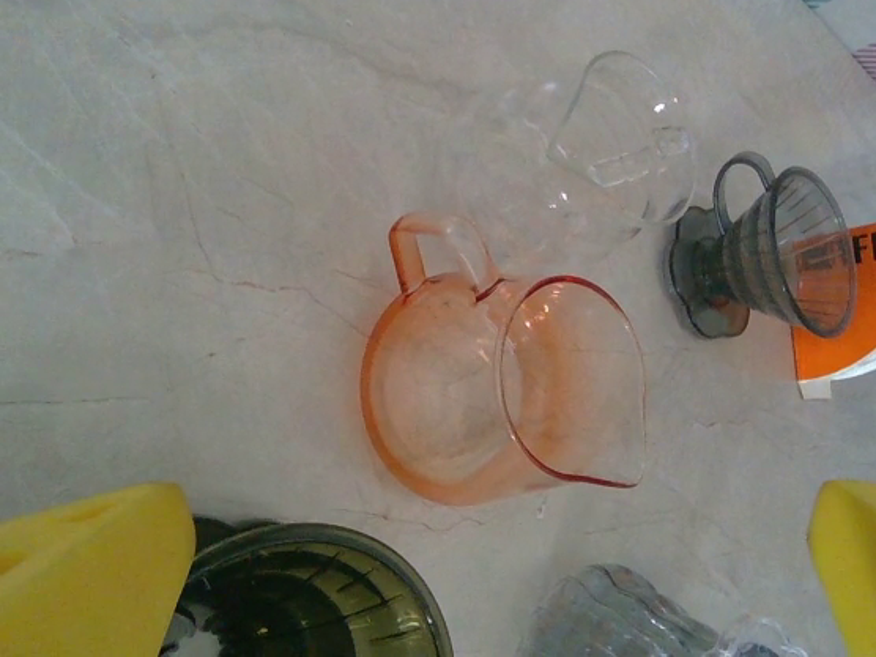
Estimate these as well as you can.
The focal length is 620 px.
From the camera's view, to catch the olive dripper at x=308, y=602 before it topples sideways into the orange pitcher at x=473, y=405, put the support on its right or left side?
Answer:
Right
A time-of-flight sensor at the camera times light round trips. Which gives the shorter round trip: the orange pitcher at x=473, y=405 or the olive dripper at x=308, y=602?
Answer:
The olive dripper
Trimming the picture strip by strip from its top, does the olive dripper at x=308, y=602 survive longer than the orange pitcher at x=473, y=405?
Answer:
Yes
If a crop box centered on the olive dripper at x=308, y=602 were slid until it was centered on the orange pitcher at x=473, y=405, would it slide left or right?
Answer:
Right
